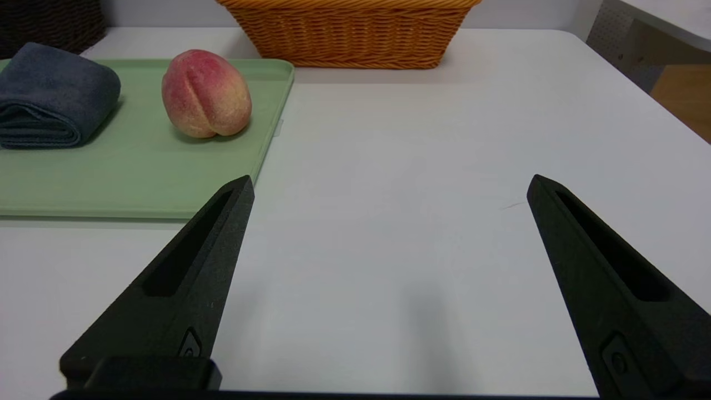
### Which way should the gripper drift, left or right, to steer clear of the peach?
right

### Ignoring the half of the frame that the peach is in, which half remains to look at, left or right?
right

